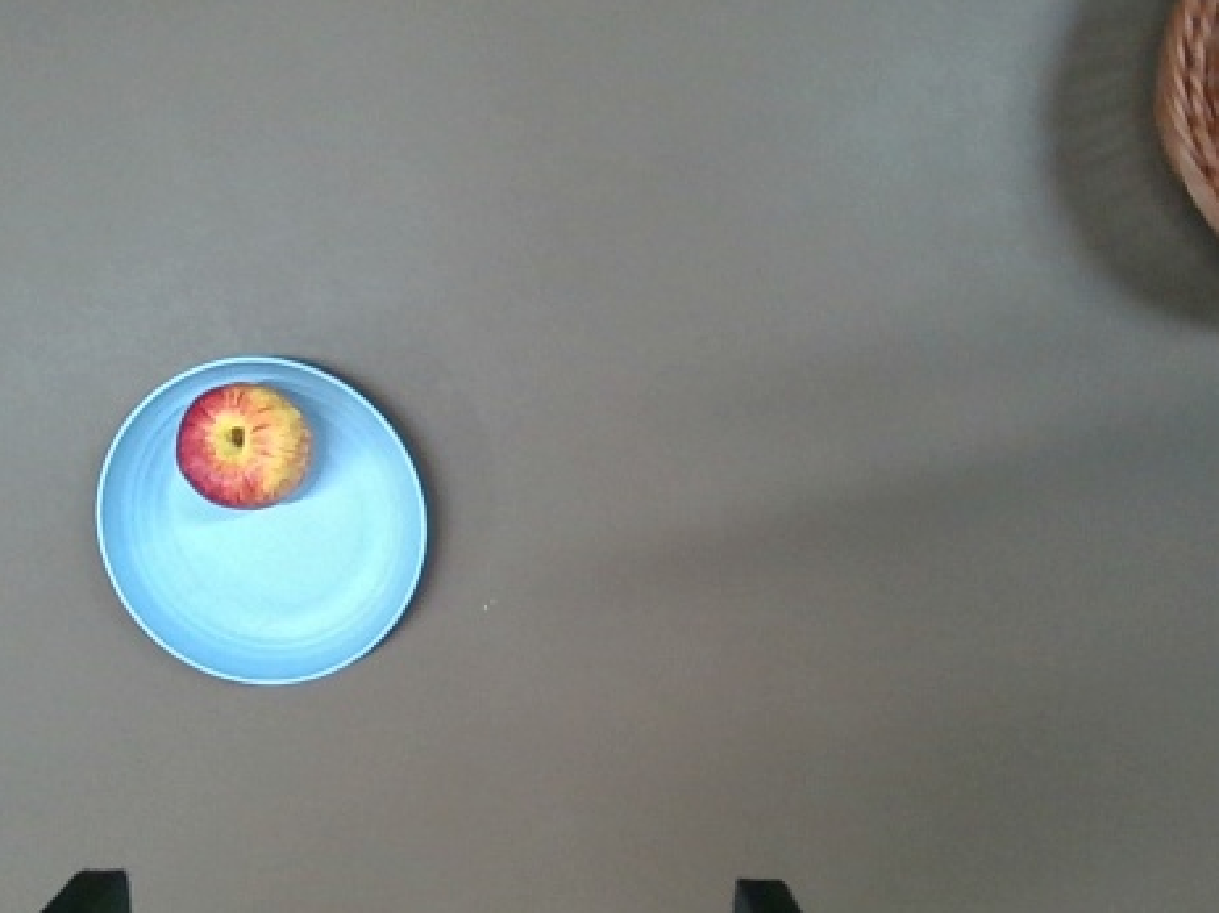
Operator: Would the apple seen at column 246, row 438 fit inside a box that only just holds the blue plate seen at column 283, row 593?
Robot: yes
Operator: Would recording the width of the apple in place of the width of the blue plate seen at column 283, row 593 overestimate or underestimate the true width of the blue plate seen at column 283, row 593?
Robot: underestimate
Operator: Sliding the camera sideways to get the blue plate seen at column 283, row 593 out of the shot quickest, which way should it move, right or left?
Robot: right
